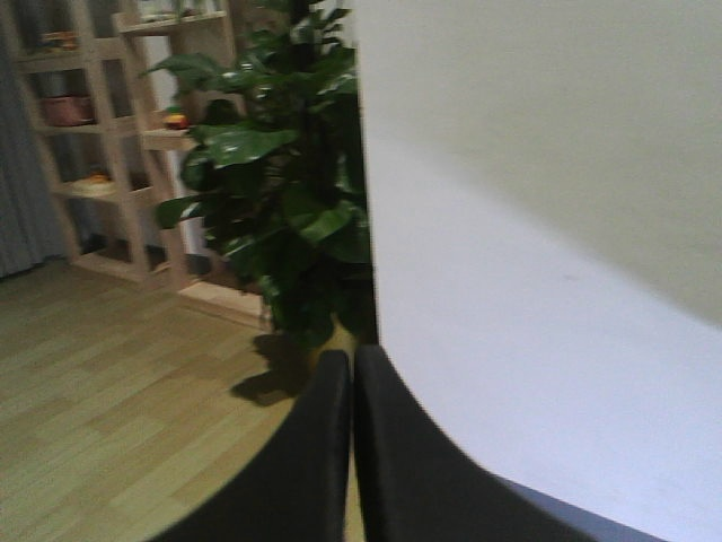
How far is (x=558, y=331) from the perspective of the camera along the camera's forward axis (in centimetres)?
86.0

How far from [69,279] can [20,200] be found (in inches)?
24.50

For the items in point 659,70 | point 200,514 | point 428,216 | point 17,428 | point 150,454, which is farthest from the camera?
point 17,428

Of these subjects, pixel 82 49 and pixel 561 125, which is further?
pixel 82 49

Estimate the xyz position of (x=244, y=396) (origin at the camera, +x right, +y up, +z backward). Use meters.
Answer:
(-0.341, -0.485, -1.813)

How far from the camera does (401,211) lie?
94.3 centimetres

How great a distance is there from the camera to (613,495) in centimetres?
123.0

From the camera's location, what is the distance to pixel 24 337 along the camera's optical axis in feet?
9.162

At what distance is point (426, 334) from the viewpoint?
0.956 metres

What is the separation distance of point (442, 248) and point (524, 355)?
0.689 feet

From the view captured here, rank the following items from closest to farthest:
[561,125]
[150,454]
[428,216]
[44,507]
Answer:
1. [561,125]
2. [428,216]
3. [44,507]
4. [150,454]

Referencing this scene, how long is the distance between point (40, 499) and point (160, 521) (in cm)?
42.1

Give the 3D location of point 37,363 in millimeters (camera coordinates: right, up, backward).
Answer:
(-1399, -522, -2532)

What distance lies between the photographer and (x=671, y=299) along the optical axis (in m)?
0.840

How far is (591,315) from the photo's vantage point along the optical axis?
3.754ft

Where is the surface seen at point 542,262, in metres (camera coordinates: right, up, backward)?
(0.295, -0.024, -0.864)

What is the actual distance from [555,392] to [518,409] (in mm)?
67

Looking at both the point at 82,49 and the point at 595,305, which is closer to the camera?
the point at 595,305

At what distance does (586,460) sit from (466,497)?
95.6cm

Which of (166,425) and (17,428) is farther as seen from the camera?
(17,428)

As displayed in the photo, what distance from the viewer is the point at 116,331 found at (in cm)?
275.9

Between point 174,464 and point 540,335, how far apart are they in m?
1.384

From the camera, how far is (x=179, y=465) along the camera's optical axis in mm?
1796
